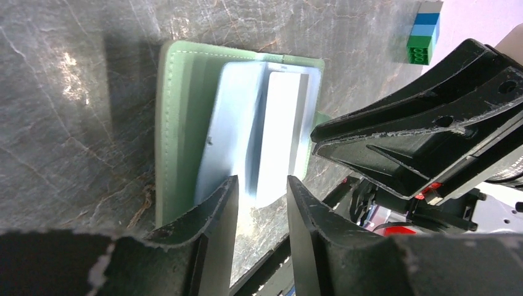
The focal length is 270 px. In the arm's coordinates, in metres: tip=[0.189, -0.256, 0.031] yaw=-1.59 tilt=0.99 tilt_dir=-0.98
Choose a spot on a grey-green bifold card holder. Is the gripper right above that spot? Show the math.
Grey-green bifold card holder: at (193, 61)
Spot straight below the gripper: (238, 173)
Error right in the image ~ -0.024 m
Error up in the image ~ 0.065 m
Image right, in the arm's axes = (cos(yaw), sin(yaw)) = (cos(-1.59), sin(-1.59)) = (-0.019, -1.000)
Image up, in the arm's axes = (-sin(yaw), cos(yaw)) = (1.000, -0.019)
Move = error right * image right + error up * image up = -0.024 * (-0.019, -1.000) + 0.065 * (1.000, -0.019) = (0.065, 0.023) m
New position = tip + move = (0.189, -0.256) + (0.065, 0.023) = (0.254, -0.233) m
Distance to move = sqrt(0.065**2 + 0.023**2) = 0.069 m
Lined up (within 0.02 m)? 0.069 >= 0.02, so no
